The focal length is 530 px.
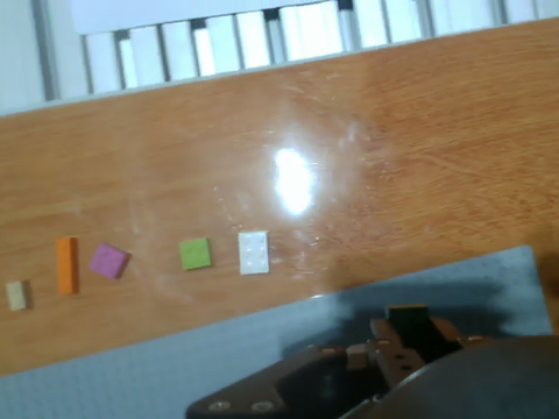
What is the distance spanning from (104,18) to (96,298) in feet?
0.55

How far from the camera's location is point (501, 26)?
1.017 ft

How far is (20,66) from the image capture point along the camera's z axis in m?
0.33

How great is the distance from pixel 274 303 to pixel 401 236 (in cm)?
8.4

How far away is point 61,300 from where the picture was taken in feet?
1.04

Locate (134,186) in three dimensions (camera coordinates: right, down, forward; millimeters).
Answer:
(-85, -13, 319)

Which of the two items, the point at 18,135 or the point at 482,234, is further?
the point at 18,135

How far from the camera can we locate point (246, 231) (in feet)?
1.03

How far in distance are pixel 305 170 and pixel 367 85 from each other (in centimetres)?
6.3

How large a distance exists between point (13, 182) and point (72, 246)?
5.4cm

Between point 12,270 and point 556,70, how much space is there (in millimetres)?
342

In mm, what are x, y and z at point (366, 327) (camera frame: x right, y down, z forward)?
(51, 69, 305)

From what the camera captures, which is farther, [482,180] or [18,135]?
[18,135]

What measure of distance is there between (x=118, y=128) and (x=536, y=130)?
249mm

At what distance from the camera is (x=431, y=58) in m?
0.31

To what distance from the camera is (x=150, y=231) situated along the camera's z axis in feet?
1.04

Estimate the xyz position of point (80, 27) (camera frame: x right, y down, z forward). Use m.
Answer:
(-0.119, -0.110, 0.330)

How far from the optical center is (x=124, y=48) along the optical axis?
0.33 meters

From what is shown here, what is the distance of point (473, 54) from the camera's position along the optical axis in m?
0.31

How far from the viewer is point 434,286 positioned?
303 millimetres
